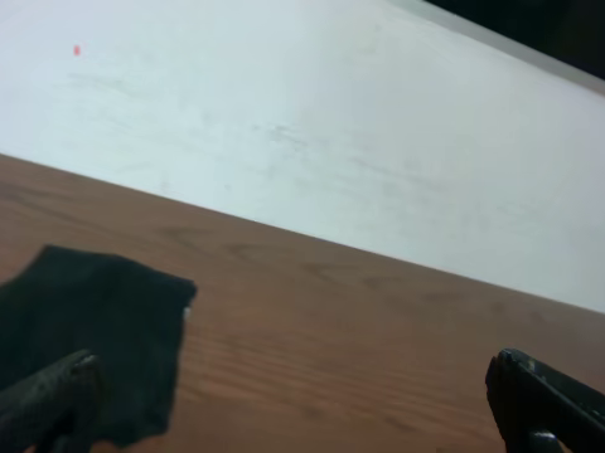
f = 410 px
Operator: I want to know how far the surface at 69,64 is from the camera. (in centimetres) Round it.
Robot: 52 cm.
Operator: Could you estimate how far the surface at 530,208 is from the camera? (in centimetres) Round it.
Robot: 70 cm.
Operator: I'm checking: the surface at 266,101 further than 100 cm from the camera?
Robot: No.
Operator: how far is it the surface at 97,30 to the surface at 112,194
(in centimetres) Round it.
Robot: 21 cm.
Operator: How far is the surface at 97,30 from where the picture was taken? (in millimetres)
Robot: 506 mm.
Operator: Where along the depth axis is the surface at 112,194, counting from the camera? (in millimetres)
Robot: 563 mm.
